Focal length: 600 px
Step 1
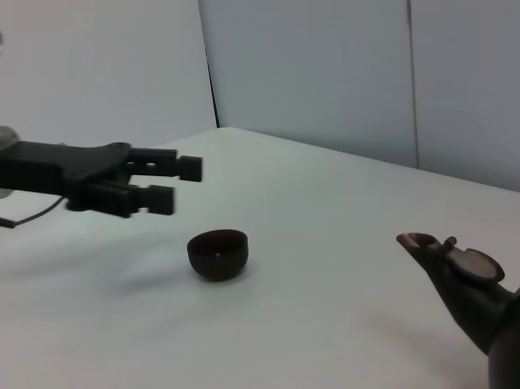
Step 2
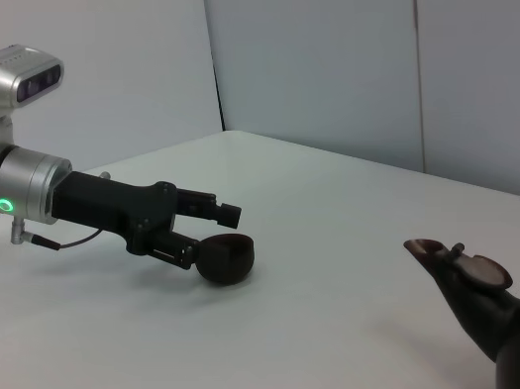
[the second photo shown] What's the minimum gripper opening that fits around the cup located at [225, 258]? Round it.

5 centimeters.

